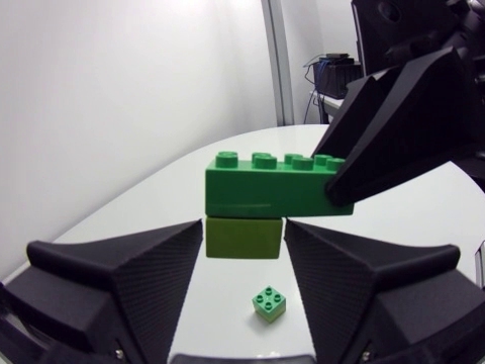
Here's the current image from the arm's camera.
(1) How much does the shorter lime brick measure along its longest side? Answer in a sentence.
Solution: Tip to tip, the shorter lime brick measures about 3.1 cm.
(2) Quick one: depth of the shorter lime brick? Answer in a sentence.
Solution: Along the camera's viewing axis, the shorter lime brick is 9.0 cm out.
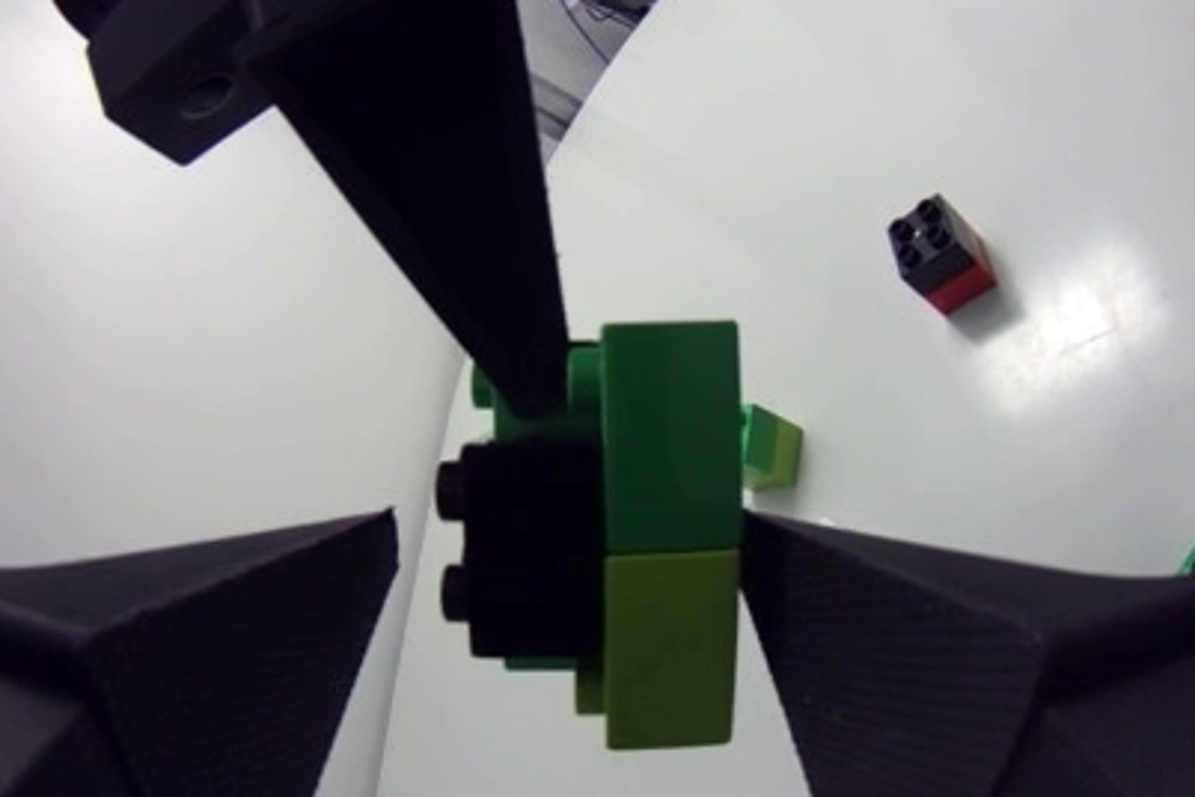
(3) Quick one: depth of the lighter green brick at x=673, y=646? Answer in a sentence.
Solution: Along the camera's viewing axis, the lighter green brick at x=673, y=646 is 8.7 cm out.
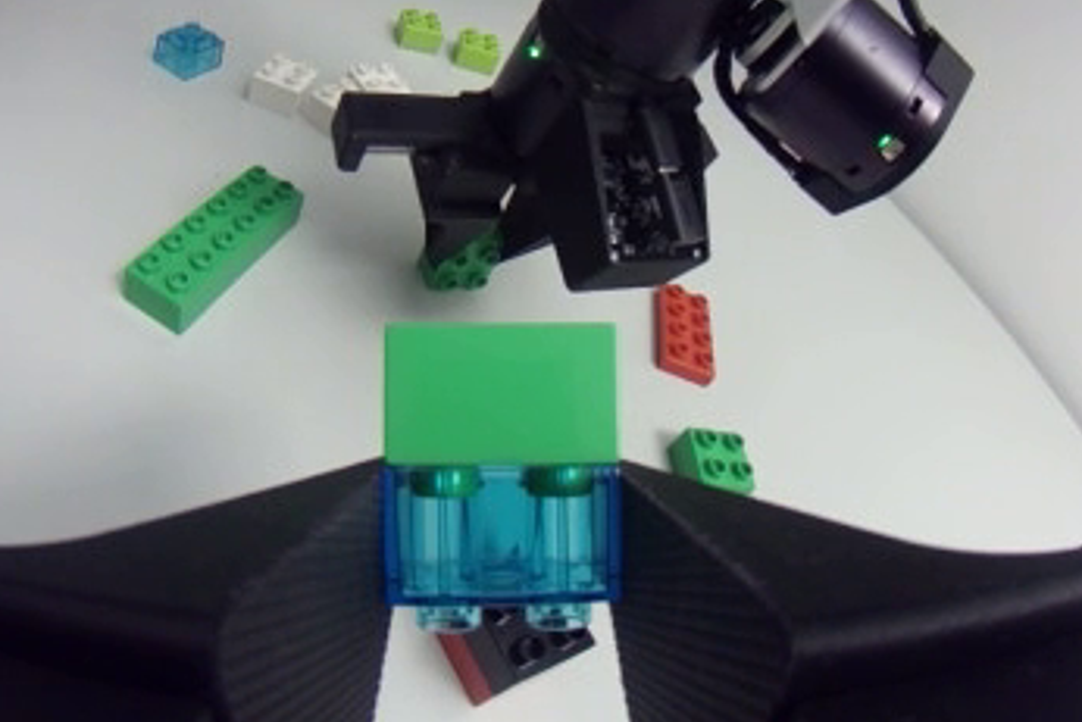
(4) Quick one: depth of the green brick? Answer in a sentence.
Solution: Along the camera's viewing axis, the green brick is 9.6 cm out.
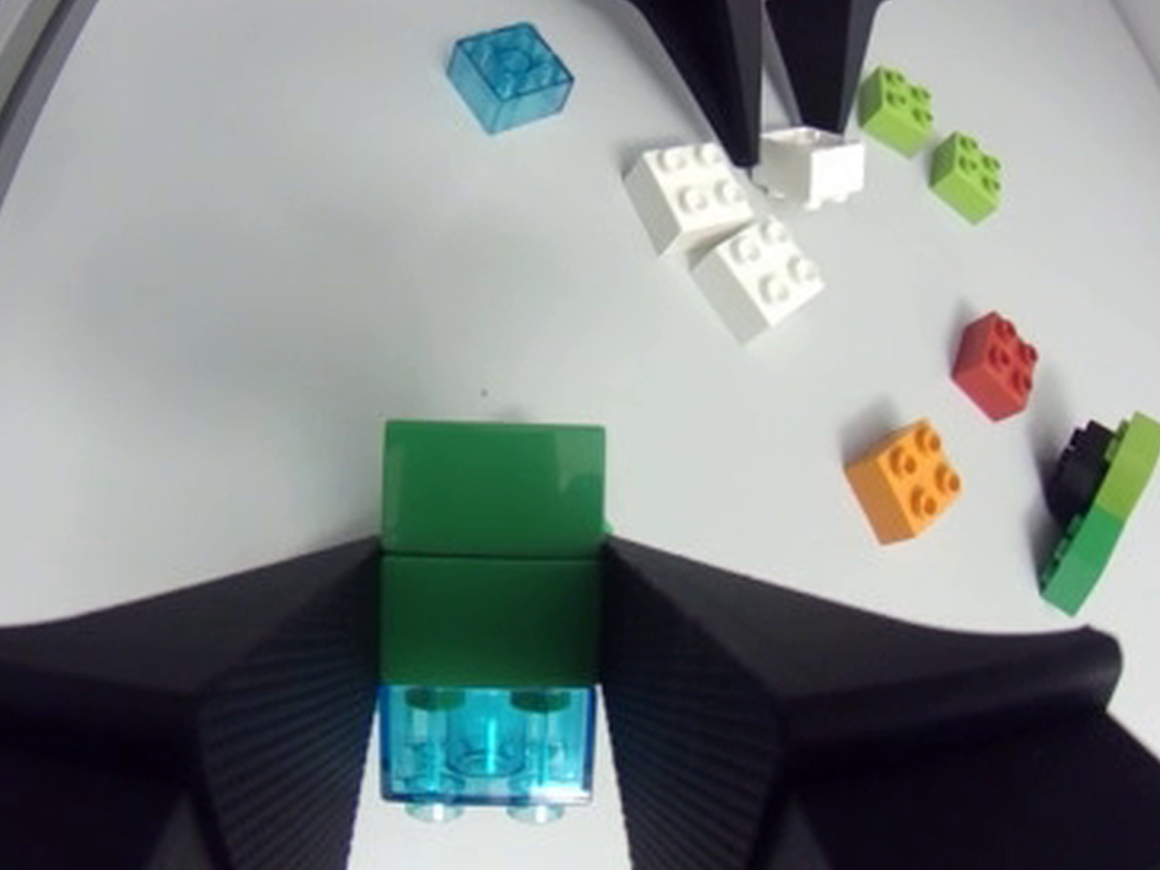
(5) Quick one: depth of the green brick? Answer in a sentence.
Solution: Along the camera's viewing axis, the green brick is 9.9 cm out.
